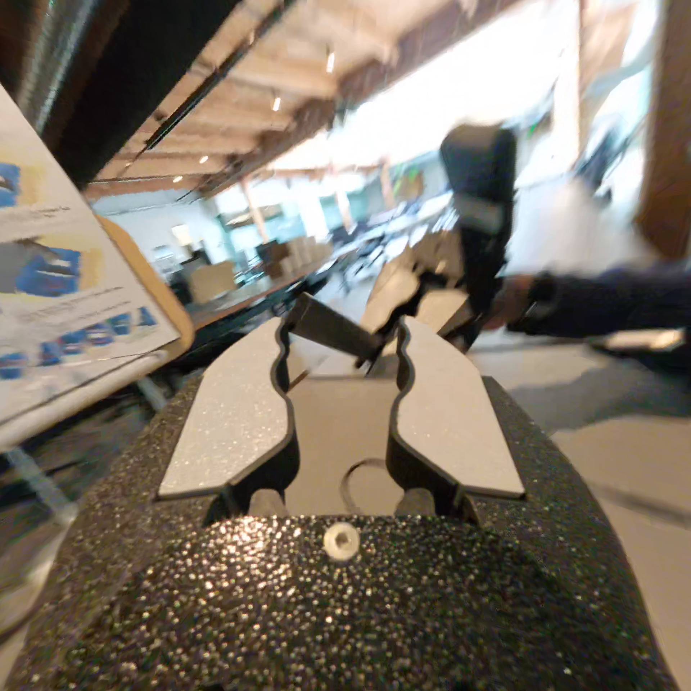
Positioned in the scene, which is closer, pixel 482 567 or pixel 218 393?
pixel 482 567

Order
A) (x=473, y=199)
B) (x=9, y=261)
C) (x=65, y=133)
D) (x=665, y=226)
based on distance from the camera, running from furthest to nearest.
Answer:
(x=65, y=133) > (x=665, y=226) > (x=9, y=261) > (x=473, y=199)

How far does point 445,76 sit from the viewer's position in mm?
4905

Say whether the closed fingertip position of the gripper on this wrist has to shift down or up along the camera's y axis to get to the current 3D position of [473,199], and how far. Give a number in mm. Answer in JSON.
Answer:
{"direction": "up", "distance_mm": 92}

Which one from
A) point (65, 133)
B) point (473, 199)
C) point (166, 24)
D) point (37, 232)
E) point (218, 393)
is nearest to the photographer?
point (218, 393)

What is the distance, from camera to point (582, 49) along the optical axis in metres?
4.121

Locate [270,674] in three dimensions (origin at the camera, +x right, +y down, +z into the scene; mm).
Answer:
(-9, 41, 36)

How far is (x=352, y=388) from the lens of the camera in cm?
49.6

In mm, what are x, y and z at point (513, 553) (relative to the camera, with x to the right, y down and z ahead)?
(27, 34, 47)

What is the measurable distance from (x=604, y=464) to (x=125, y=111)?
4.023 m

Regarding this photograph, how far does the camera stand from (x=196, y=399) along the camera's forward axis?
8.2 centimetres

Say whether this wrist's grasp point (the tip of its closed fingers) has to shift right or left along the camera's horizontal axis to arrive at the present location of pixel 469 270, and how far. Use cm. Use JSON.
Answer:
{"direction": "right", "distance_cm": 9.6}

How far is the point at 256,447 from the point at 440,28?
696.7 centimetres

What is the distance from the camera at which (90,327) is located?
386 mm

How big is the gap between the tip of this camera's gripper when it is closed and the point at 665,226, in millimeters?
1720

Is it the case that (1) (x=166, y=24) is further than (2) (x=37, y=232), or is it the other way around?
(1) (x=166, y=24)

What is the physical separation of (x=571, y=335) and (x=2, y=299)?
0.628 metres

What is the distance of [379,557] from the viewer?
0.047 metres

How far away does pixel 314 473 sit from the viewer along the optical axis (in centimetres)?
34.6

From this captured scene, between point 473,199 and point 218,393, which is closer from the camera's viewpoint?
point 218,393

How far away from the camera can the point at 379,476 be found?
0.314 m

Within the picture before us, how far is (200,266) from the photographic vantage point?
2779 millimetres

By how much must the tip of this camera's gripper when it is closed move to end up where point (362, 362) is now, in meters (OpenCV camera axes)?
(0.014, 0.024, 0.074)

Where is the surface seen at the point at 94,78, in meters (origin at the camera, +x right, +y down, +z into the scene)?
(-2.319, -2.462, 2.678)

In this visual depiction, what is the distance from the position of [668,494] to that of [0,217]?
0.727 m

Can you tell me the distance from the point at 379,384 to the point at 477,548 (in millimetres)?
436

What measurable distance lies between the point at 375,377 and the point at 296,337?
0.355 m
